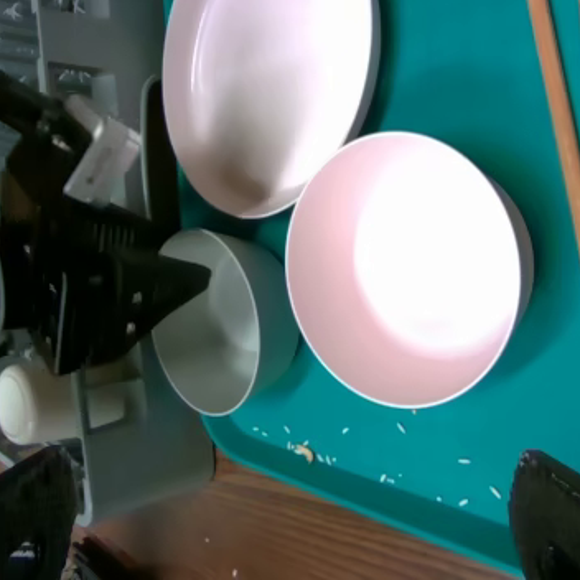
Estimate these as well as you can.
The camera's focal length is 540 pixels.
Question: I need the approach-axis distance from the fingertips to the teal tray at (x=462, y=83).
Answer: 8 inches

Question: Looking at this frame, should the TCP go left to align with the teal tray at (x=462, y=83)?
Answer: no

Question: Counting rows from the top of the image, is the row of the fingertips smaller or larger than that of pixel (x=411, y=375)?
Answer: larger

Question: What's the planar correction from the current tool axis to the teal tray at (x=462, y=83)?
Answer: right: 3 inches, then up: 2 inches

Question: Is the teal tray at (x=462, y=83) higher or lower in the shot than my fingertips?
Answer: higher

